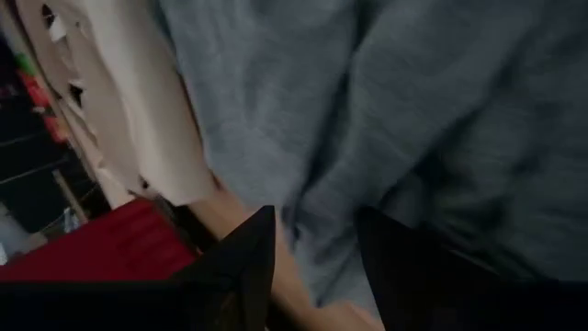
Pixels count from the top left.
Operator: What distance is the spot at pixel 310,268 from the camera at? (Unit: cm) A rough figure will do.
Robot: 11cm.
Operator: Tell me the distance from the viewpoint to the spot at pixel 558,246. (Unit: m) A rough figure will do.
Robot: 0.09m.
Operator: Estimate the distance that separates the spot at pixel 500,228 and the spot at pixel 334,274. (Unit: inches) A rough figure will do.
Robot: 2in.
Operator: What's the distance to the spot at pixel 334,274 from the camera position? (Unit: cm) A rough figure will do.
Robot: 11cm.
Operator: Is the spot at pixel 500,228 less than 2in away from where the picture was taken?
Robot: No.
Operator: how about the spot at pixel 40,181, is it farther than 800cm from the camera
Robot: No.
